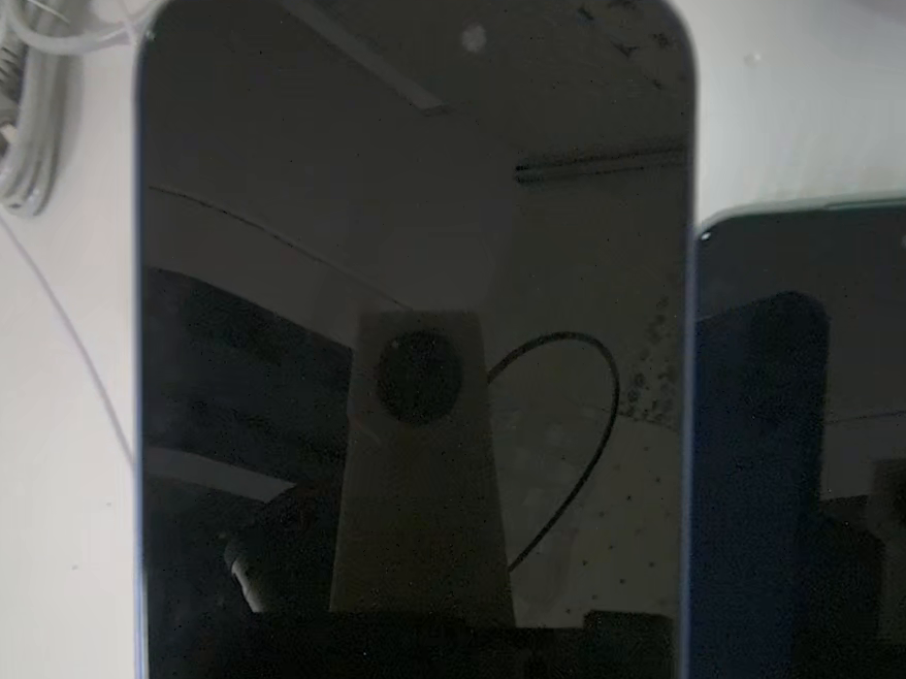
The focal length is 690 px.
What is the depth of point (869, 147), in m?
0.151
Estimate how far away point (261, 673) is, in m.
0.084
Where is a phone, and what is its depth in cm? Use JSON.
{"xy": [416, 170], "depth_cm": 8.1}
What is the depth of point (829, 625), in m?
0.140
